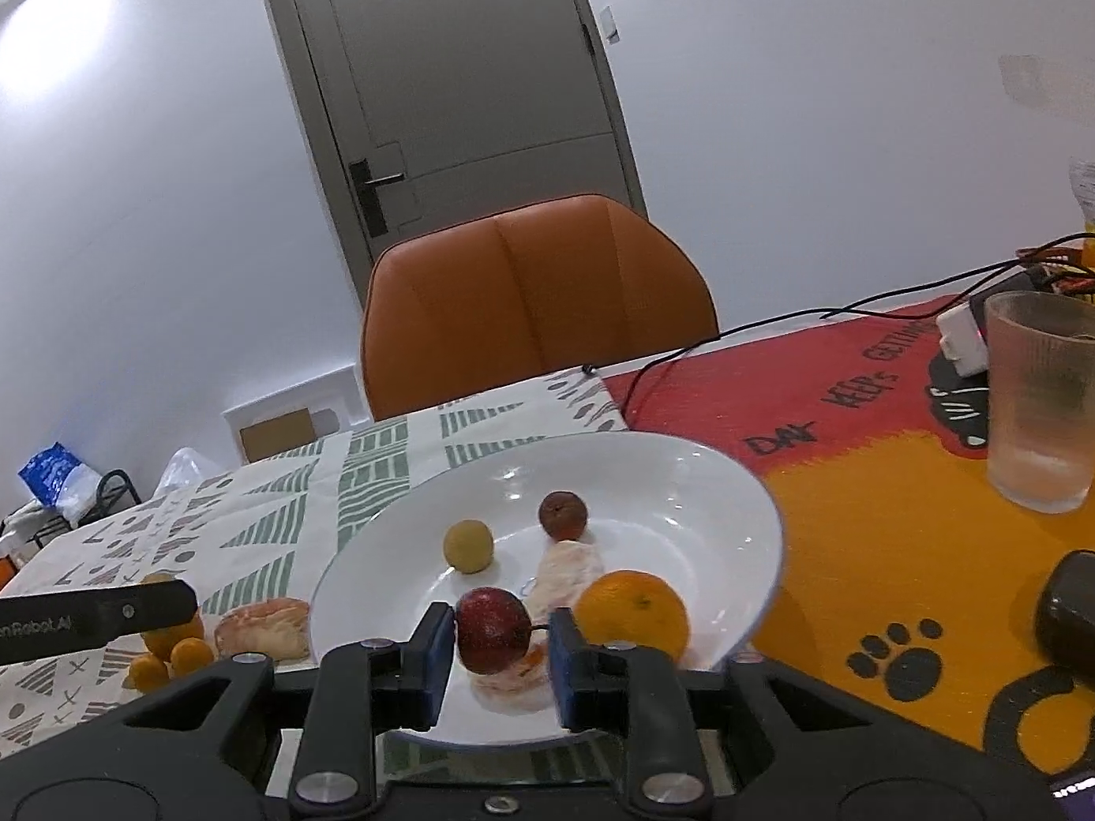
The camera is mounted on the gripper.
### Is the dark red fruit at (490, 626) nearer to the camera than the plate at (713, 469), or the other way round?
dark red fruit

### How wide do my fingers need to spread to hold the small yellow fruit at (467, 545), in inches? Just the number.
1.0

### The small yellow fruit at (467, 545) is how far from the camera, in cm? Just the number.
29.1

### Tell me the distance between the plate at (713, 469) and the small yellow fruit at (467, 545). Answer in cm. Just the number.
12.5

